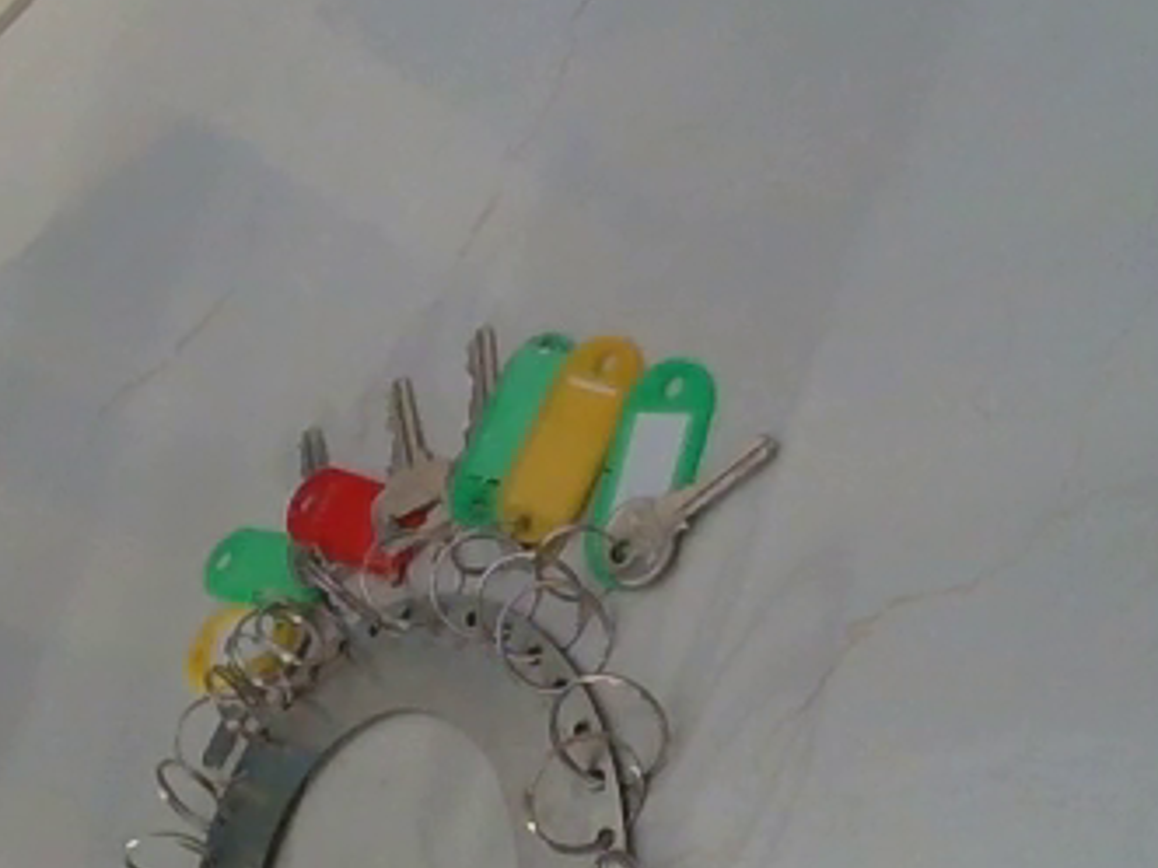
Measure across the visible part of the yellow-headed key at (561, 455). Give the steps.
Physical span ≈ 4.8 cm
Opposite edges: (525, 541), (611, 338)
Span in the image = √((611 - 525)² + (541 - 338)²) = 220 px
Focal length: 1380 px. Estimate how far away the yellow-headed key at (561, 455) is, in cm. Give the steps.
Depth = focal length × physical span / span in the image = 1380 × 4.8 / 220 = 30.1 cm
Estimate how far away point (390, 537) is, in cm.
32.6
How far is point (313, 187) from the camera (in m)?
0.42
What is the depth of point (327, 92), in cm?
43.4
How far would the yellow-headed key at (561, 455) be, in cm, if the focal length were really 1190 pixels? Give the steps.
Depth = focal length × physical span / span in the image = 1190 × 4.8 / 220 = 26.0 cm
